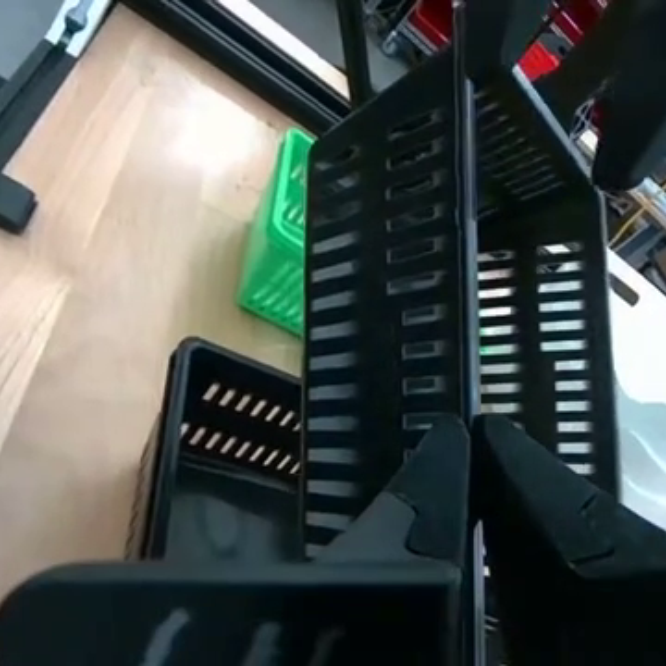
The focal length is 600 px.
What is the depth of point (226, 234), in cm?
35.8
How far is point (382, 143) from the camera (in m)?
0.14
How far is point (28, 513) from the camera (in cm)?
19.7
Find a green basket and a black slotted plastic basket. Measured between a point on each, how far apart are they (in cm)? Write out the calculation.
Green basket: at (272, 261), depth ≈ 30.2 cm
Black slotted plastic basket: at (389, 271), depth ≈ 13.2 cm
Difference in the image plane ≈ 6.8 cm
Depth difference = 30.2 − 13.2 = 17.0 cm
Total distance = √(difference in the image plane² + depth difference²) = √(6.8² + 17.0²) = 18.3 cm
